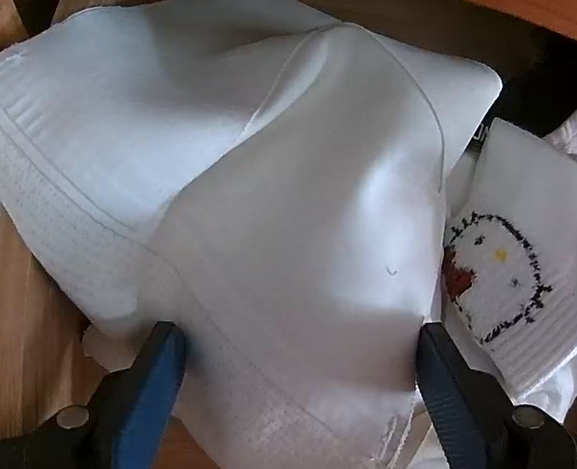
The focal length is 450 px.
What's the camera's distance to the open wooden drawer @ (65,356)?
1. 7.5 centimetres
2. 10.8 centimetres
2. 10.8 centimetres
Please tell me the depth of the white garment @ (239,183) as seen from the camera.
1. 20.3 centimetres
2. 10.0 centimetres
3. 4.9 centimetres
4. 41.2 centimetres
2. 10.0 centimetres
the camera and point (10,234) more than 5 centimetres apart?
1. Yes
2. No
1. Yes
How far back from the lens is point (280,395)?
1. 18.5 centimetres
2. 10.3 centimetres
2. 10.3 centimetres
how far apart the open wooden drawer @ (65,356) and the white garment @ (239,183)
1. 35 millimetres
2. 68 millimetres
2. 68 millimetres
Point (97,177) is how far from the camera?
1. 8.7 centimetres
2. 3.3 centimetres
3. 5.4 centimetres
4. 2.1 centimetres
1. 8.7 centimetres
